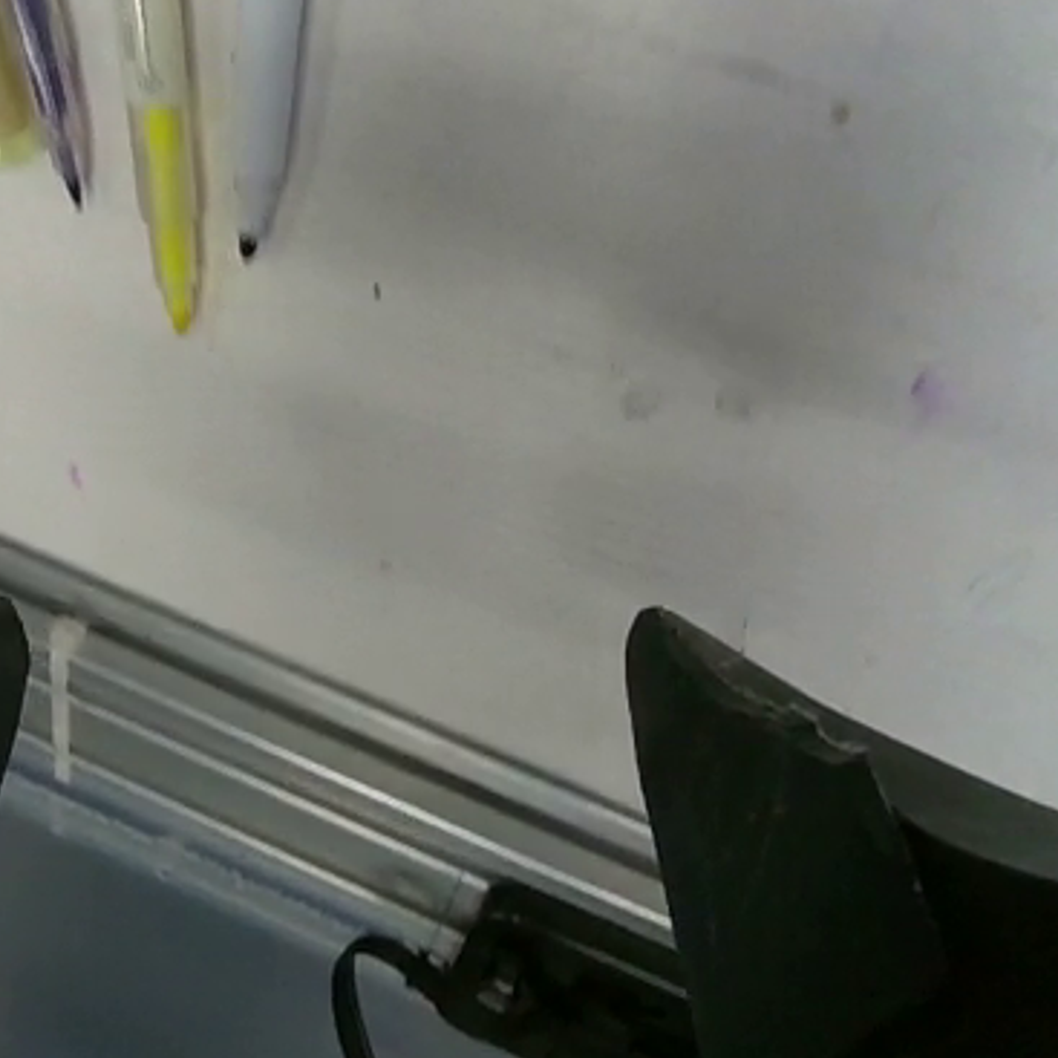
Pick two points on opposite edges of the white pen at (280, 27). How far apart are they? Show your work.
Actual size ≈ 1.1 cm
Opposite edges: (238, 23), (307, 30)
Apparent size = sqrt((307 - 238)^2 + (30 - 23)^2) = 69 px
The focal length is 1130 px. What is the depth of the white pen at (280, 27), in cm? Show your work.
Depth = focal length * actual size / apparent size = 1130 * 1.1 / 69 = 18.0 cm
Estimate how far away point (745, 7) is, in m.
0.147
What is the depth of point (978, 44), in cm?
13.9
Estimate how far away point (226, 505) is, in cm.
24.1
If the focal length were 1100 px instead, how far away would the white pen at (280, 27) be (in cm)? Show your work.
Depth = focal length * actual size / apparent size = 1100 * 1.1 / 69 = 17.5 cm
